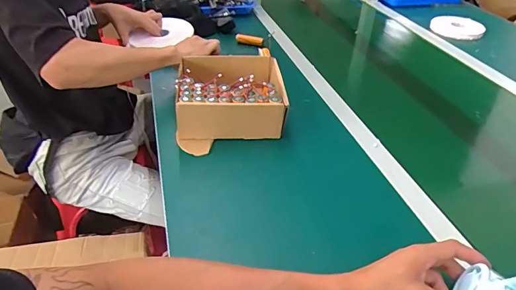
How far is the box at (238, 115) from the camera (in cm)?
76.1
